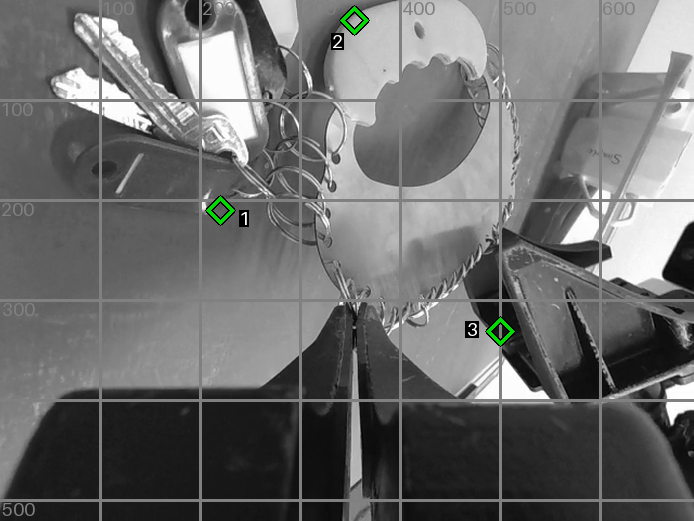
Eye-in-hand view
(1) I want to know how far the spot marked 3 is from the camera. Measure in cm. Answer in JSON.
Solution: {"answer_cm": 26.9}
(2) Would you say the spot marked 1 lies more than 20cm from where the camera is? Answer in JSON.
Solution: {"answer": false}
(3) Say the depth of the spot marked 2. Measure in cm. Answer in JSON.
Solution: {"answer_cm": 14.8}
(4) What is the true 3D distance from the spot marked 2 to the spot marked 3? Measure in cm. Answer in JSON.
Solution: {"answer_cm": 20.1}
